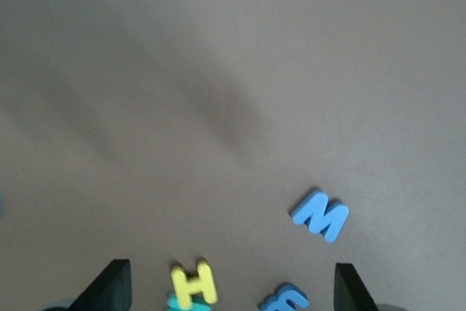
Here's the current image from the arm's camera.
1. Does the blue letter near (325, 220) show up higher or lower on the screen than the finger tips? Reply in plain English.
The blue letter near (325, 220) is higher in the picture.
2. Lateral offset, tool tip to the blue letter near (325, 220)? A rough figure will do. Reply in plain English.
The left-right offset of the blue letter near (325, 220) with respect to the end effector is 6 centimeters right.
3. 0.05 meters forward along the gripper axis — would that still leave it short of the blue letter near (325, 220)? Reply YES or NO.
YES.
